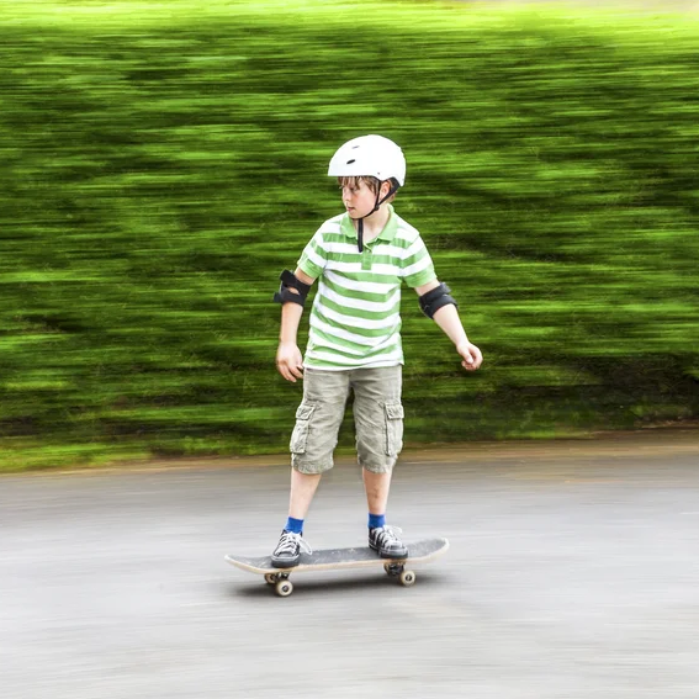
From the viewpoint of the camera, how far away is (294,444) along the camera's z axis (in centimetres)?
1018

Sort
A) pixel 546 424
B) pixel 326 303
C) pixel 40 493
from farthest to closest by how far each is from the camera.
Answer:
pixel 546 424
pixel 40 493
pixel 326 303

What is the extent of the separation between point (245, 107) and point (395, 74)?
923 mm

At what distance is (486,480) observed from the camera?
46.3ft

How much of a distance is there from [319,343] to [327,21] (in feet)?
17.0

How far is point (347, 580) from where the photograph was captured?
10.7m

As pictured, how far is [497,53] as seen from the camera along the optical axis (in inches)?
600

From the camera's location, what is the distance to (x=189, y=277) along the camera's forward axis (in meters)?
14.8

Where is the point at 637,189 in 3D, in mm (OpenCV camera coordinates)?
(1725, -958, 15591)

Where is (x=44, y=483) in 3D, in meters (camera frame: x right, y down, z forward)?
(-1.64, 0.72, 14.04)

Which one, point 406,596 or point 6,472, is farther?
point 6,472

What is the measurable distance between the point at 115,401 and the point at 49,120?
5.41 ft

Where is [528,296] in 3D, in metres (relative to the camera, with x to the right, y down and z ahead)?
(1.06, -0.31, 15.46)

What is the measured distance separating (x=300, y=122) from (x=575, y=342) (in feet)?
7.08

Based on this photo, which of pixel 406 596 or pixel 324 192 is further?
pixel 324 192

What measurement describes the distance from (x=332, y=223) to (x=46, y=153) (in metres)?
4.88

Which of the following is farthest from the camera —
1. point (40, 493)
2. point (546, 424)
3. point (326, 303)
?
point (546, 424)

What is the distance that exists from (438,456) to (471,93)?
7.00 ft

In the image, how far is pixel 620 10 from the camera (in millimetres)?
16021

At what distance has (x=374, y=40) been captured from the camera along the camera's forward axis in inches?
593

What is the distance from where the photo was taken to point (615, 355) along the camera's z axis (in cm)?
1567

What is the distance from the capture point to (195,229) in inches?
585
